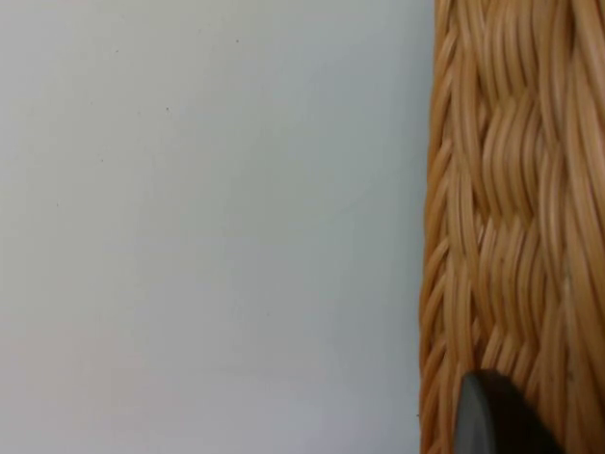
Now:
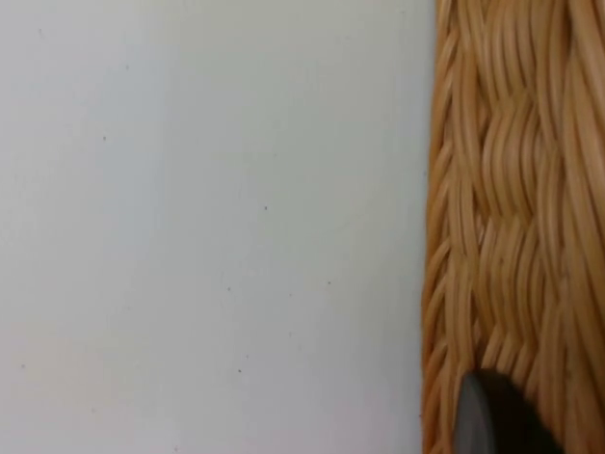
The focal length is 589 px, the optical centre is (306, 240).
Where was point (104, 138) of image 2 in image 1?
out of view
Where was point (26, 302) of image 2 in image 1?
out of view
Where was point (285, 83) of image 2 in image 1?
out of view
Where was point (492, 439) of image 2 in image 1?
on the gripper
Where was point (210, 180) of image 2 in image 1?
[71, 27]
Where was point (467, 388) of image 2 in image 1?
on the gripper
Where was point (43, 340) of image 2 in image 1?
out of view
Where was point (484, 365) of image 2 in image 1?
moved
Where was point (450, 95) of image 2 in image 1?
moved
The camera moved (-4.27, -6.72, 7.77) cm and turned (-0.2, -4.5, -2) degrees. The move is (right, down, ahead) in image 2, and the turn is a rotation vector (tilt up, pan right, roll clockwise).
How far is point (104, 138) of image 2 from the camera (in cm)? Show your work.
In image 1: out of view, so can't triangulate
Estimated depth ≈ 13.8 cm
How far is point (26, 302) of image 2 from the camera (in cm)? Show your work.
In image 1: out of view, so can't triangulate
Estimated depth ≈ 13.2 cm
